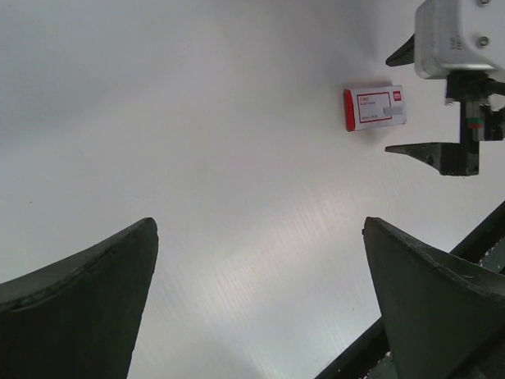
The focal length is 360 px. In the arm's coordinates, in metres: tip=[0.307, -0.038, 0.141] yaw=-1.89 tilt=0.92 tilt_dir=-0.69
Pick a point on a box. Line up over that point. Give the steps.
Box: at (374, 104)
Going straight down, the gripper lands at: (184, 200)
Error right in the picture ~ 0.182 m
Error up in the picture ~ 0.086 m
Picture right, in the arm's axes = (cos(yaw), sin(yaw)) = (cos(-1.89), sin(-1.89)) = (-0.314, -0.949)
Picture up, in the arm's axes = (-sin(yaw), cos(yaw)) = (0.949, -0.314)
Move = error right * picture right + error up * picture up = 0.182 * (-0.314, -0.949) + 0.086 * (0.949, -0.314) = (0.024, -0.200) m
New position = tip + move = (0.307, -0.038) + (0.024, -0.200) = (0.331, -0.238) m
Distance to move = sqrt(0.024**2 + (-0.200)**2) = 0.201 m
Already lined up (within 0.02 m)? 0.201 >= 0.02, so no
